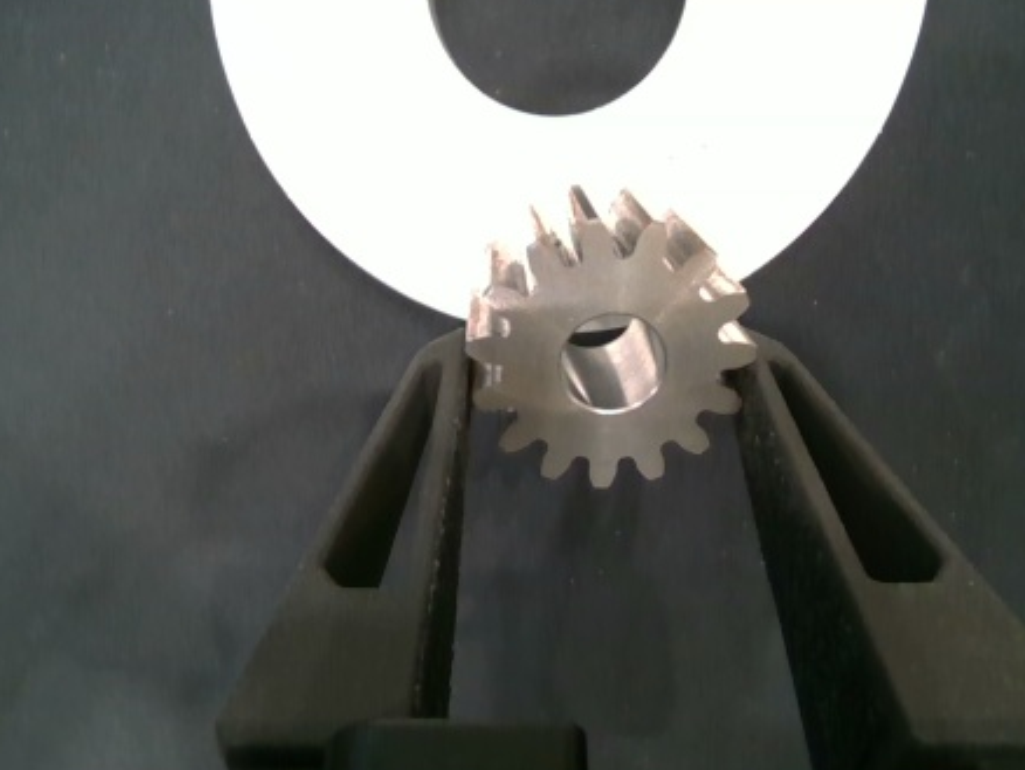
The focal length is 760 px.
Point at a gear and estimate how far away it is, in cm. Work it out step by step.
Position in the image: (644, 303)
Edges: (515, 413), (714, 257)
Span in pixels = √((714 - 515)² + (413 - 257)²) = 253 px
Real span ≈ 3.5 cm
Distance = focal length · real span / span in pixels = 760 · 3.5 / 253 = 10.5 cm
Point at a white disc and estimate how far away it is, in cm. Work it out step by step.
Position in the image: (410, 165)
Edges: (253, 142), (871, 142)
Span in pixels = 871 - 253 = 618 px
Real span ≈ 12.2 cm
Distance = focal length · real span / span in pixels = 760 · 12.2 / 618 = 15.0 cm
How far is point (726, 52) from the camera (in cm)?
14.1
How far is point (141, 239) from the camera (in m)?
0.172
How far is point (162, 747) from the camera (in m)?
0.208
